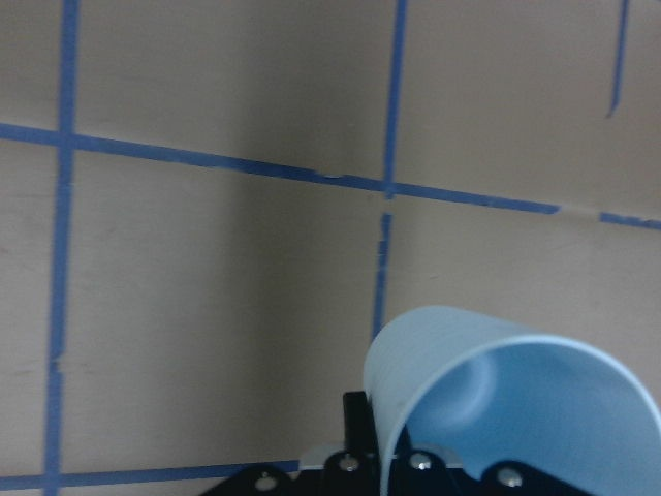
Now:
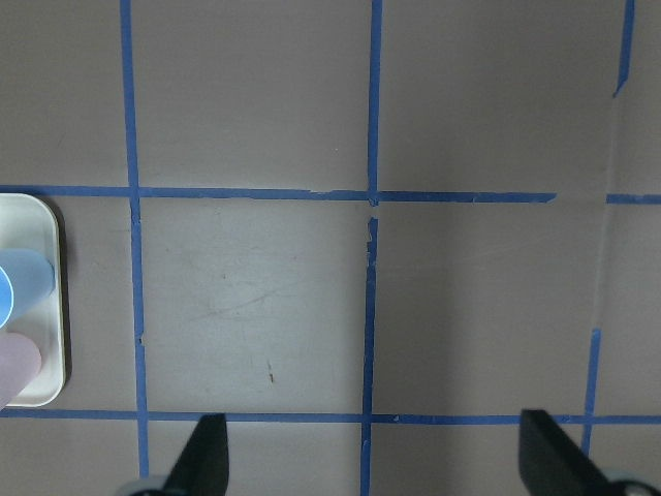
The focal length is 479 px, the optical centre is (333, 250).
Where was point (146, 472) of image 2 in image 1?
out of view
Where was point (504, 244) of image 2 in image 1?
[512, 255]
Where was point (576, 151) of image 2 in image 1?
[578, 165]
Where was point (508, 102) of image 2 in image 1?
[526, 105]
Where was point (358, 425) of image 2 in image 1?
hidden
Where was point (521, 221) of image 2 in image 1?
[528, 232]
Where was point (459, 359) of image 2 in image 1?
hidden
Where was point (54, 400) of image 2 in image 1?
out of view
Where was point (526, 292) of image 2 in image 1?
[528, 309]
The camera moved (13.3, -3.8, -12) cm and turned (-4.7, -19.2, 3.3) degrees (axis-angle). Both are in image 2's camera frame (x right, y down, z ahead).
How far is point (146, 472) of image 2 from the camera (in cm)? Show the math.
In image 1: out of view, so can't triangulate
Depth by eye ≈ 52.8 cm
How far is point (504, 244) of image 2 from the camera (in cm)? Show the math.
In image 1: (512, 255)
Lens distortion: small
With the camera's turn undone = (512, 255) rotated by (4.7, 19.2, -3.3) degrees = (730, 194)
Disparity in x = 730 − 504 = 226 px
Pixels from centre = 730 − 333 = 397 px
Depth = (focal length × move right − pixels from centre × move ahead) ÷ disparity = (479 × 13.3 − 397 × (-12)) ÷ 226 = (6370.7 − (-4764)) ÷ 226 = 11134.7 ÷ 226 = 49.3 cm
